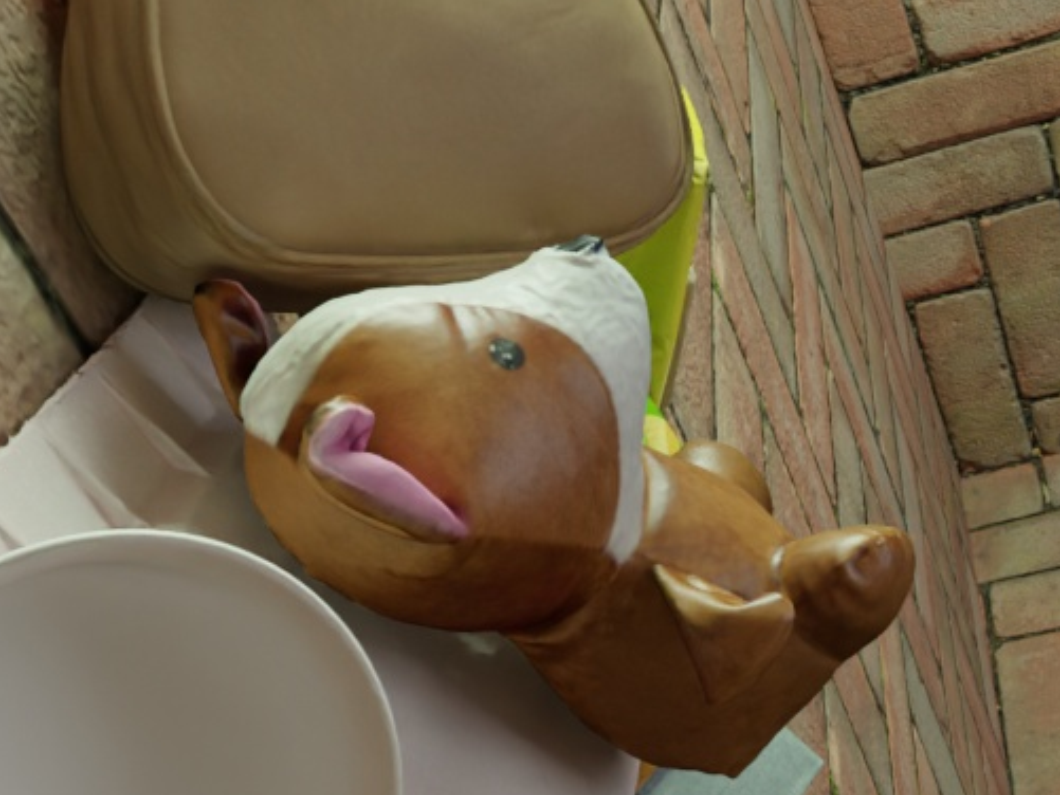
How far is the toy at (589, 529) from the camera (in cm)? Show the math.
Edge pixels: (221, 279), (736, 775)
True size ≈ 19.2 cm
Apparent size = √((736 - 221)² + (775 - 279)²) = 715 px
Focal length ≈ 1940 px
Depth = focal length · true size / apparent size = 1940 · 19.2 / 715 = 52.1 cm
